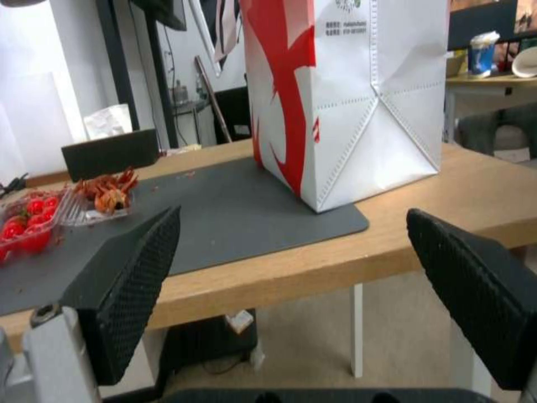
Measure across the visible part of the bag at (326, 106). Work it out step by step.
True size: about 29.5 cm
Edges: (250, 106), (442, 106)
Apparent size = 442 - 250 = 192 px
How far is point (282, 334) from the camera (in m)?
1.293
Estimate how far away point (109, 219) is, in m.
0.427
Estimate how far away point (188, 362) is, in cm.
123.0
